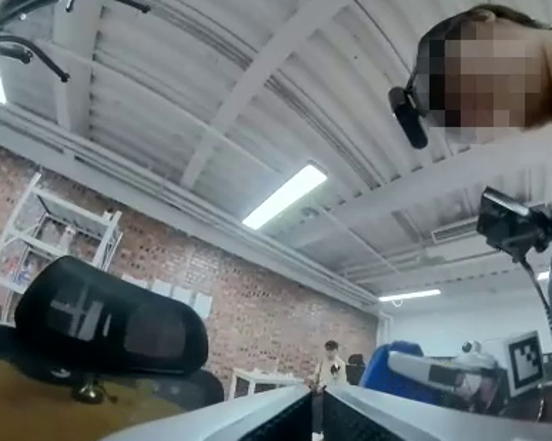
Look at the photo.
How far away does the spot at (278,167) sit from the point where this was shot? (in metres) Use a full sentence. The spot at (278,167) sits 2.501 metres from the camera.
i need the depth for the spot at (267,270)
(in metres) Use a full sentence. In this image, the depth of the spot at (267,270) is roughly 3.560 metres.
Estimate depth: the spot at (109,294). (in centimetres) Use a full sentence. The z-distance from the camera to the spot at (109,294) is 30.1 centimetres.
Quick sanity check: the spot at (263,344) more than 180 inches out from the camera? no
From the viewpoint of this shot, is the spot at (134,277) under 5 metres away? yes
